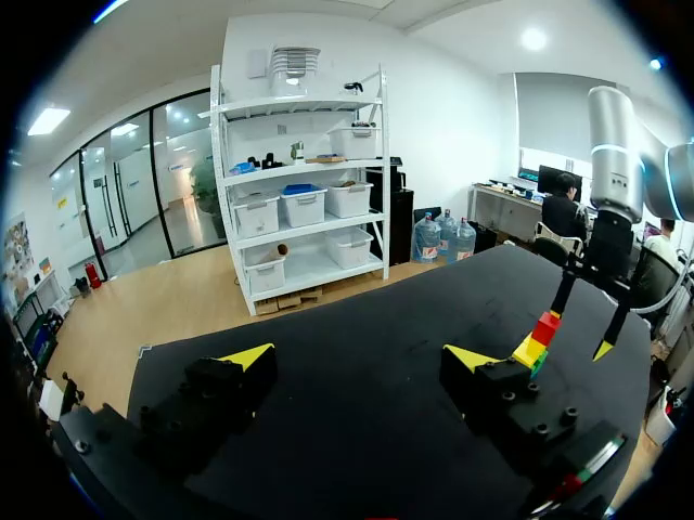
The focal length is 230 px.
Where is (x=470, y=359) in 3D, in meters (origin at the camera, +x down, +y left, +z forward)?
(0.041, -0.049, 0.085)

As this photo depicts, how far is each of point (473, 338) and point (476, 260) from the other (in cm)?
34.1

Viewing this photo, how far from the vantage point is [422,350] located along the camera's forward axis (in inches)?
13.56

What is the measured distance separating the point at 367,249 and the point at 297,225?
589 millimetres

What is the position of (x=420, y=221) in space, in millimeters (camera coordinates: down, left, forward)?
(-403, -584, 2046)

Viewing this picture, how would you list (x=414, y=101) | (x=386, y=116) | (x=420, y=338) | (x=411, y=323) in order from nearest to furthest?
1. (x=420, y=338)
2. (x=411, y=323)
3. (x=386, y=116)
4. (x=414, y=101)

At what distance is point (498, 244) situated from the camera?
250.9cm

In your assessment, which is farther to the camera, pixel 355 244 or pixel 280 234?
pixel 355 244

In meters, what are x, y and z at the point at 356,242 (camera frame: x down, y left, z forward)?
(-0.170, 0.009, 1.708)

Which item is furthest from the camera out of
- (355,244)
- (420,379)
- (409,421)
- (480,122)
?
(480,122)

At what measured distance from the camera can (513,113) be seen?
7.222 feet

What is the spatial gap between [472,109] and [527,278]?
261.5 centimetres

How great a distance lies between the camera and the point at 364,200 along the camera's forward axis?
158.7 centimetres

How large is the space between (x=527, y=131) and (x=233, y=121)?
3452mm

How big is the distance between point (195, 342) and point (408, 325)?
1.351ft

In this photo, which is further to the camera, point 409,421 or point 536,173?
point 536,173

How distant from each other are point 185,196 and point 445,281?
117.32 inches

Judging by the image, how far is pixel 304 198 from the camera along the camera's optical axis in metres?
1.358

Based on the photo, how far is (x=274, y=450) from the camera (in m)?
0.193

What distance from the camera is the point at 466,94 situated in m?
1.931

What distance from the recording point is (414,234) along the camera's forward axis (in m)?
2.084

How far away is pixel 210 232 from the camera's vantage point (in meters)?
2.502
